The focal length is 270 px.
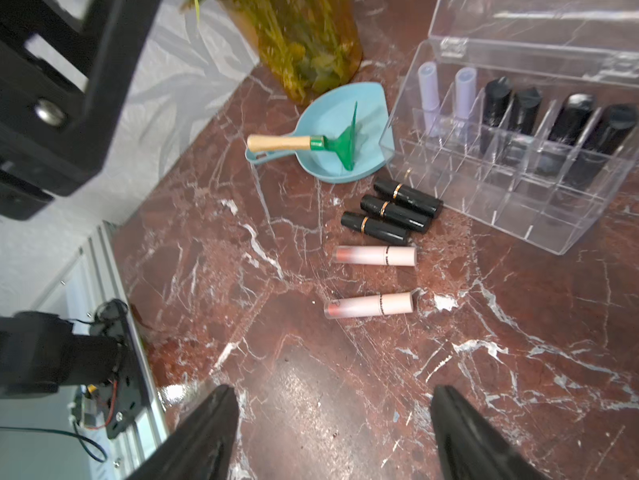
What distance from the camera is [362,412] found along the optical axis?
0.255 meters

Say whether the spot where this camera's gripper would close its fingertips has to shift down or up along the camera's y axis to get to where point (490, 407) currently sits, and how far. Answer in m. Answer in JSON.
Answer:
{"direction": "down", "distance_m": 0.076}

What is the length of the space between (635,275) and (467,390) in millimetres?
155

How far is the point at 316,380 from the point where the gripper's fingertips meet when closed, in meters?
0.210

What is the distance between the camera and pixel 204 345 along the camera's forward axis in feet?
1.217

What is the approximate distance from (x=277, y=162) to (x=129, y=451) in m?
0.419

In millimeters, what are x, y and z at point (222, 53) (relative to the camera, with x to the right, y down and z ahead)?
(-201, -363, 578)

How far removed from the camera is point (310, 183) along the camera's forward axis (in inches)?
15.10

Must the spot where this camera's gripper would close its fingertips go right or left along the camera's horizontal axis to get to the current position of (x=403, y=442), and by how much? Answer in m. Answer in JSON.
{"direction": "right", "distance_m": 0.069}

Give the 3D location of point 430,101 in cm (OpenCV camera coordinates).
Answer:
(11.4, -13.1, 27.1)

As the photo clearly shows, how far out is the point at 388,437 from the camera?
23.8 centimetres

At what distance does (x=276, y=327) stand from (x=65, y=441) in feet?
1.289

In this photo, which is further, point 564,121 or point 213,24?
point 213,24

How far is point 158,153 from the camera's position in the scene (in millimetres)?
610

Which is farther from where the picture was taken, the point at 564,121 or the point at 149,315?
the point at 149,315

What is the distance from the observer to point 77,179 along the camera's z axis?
104 millimetres

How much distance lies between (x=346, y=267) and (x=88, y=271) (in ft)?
1.848

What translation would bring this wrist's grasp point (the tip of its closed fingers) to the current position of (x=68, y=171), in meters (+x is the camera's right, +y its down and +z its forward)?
(-0.095, -0.074, 0.007)

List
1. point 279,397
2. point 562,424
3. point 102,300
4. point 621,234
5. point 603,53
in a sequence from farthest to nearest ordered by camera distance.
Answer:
point 102,300 → point 279,397 → point 621,234 → point 562,424 → point 603,53

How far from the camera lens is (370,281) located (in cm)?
29.5

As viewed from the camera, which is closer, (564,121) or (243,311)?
(564,121)

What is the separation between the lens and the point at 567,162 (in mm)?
193

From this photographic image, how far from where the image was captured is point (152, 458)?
65mm

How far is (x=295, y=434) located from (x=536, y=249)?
11.27 inches

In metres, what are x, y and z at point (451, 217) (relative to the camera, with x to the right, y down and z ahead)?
(0.140, -0.022, 0.278)

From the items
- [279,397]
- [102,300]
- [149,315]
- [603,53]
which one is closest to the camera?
[603,53]

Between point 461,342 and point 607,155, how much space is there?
0.176m
